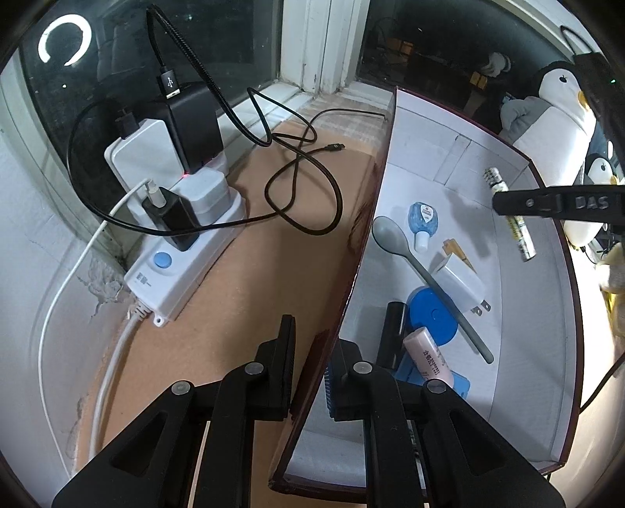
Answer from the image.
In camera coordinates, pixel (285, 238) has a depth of 21 cm.
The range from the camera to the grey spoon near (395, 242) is 21 cm.
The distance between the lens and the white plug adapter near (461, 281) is 16 cm.
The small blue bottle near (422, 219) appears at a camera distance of 21 cm.
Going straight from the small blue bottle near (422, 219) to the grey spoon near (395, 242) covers 4 cm.
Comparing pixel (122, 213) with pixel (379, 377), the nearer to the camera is pixel (379, 377).
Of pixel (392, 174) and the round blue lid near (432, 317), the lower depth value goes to the round blue lid near (432, 317).
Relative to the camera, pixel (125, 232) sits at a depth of 17 cm.
